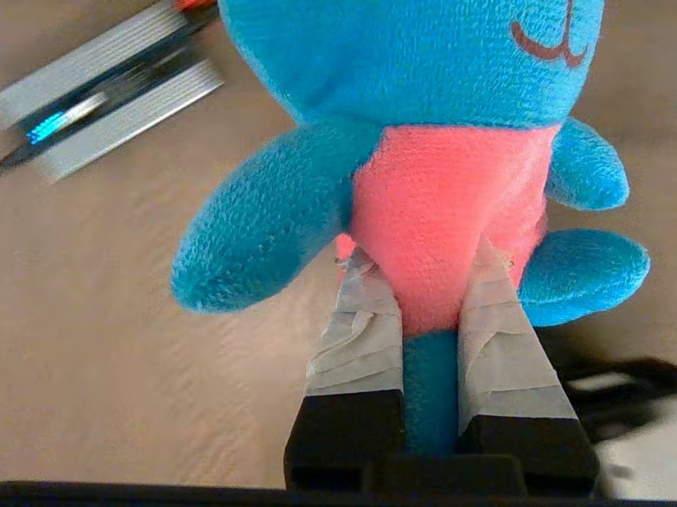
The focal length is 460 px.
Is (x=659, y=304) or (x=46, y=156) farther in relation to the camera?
(x=659, y=304)

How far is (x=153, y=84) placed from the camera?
521 mm

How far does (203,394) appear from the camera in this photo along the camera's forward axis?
0.70 metres

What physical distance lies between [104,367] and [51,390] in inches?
3.22

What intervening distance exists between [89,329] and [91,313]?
0.03 m

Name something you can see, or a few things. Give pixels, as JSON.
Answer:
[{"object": "teal bear", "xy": [415, 141]}]

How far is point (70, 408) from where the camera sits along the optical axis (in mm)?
690

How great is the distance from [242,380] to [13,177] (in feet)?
1.30

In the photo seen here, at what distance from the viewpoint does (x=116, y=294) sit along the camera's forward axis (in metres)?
0.64

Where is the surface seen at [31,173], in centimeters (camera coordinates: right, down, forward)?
(-36.8, -9.6, 58.0)

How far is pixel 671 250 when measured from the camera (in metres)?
0.71

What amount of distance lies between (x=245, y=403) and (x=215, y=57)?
1.611 feet

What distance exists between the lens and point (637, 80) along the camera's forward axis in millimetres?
622

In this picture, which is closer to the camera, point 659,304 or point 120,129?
point 120,129

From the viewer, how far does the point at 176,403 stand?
0.70 metres

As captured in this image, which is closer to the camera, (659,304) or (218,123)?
(218,123)

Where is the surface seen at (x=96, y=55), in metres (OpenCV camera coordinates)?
(-0.257, -0.211, 0.510)

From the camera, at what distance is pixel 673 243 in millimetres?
711
